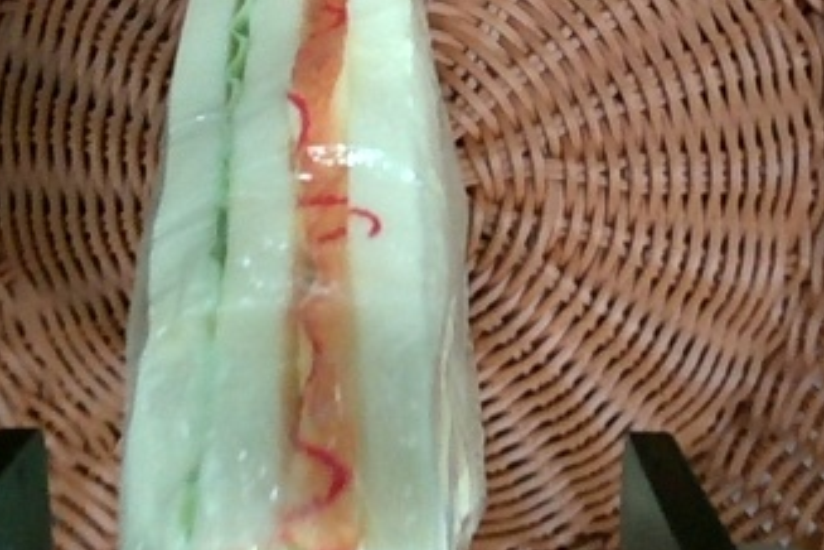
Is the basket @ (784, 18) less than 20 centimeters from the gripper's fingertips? Yes
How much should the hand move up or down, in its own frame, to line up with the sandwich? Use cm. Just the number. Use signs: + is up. 2.3
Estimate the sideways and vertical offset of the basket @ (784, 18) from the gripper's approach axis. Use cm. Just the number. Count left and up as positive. [-10.2, 6.7]
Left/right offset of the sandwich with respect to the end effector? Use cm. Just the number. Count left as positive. 0.7
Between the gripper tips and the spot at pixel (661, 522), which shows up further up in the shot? The gripper tips
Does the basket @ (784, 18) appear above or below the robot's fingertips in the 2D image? Above
